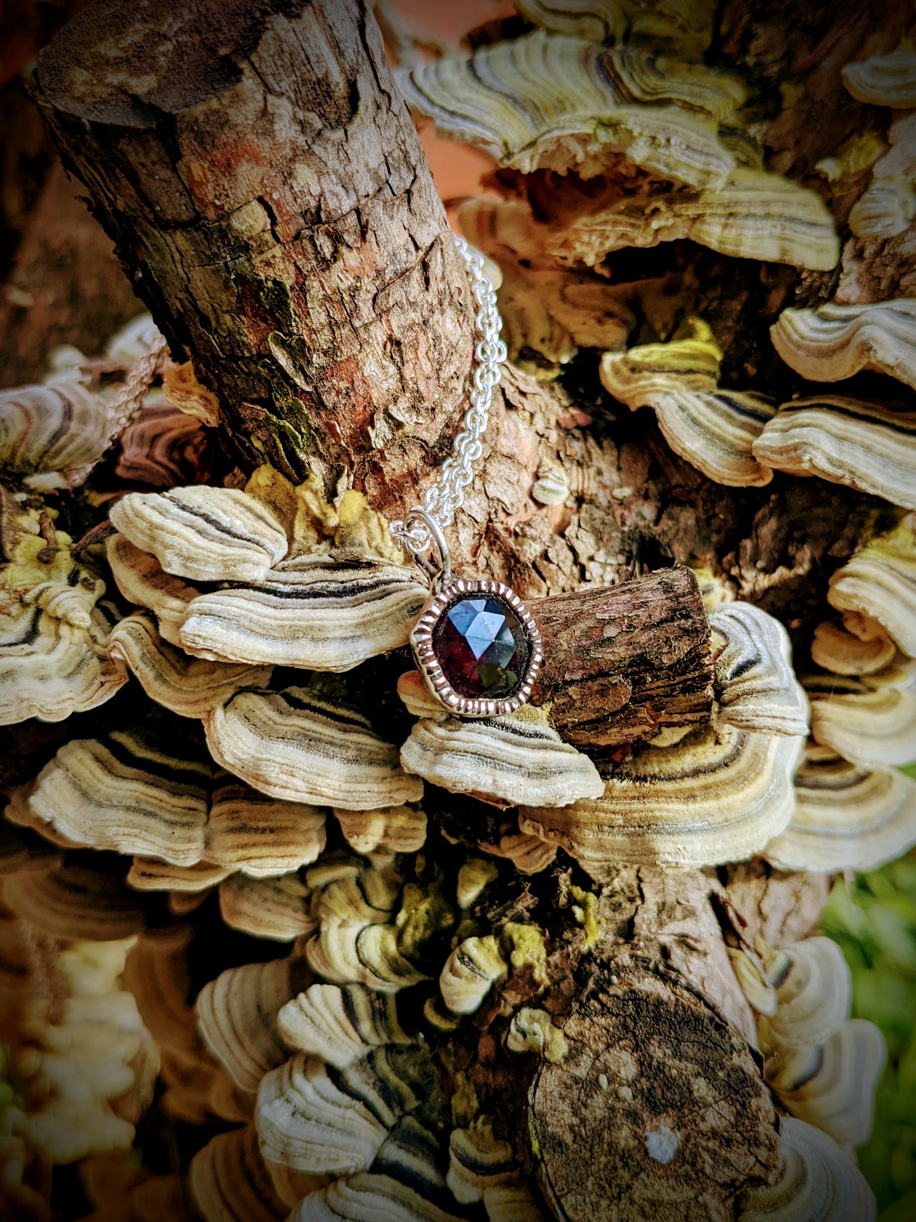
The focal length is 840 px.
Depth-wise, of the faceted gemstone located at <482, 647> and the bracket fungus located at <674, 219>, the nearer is the faceted gemstone.
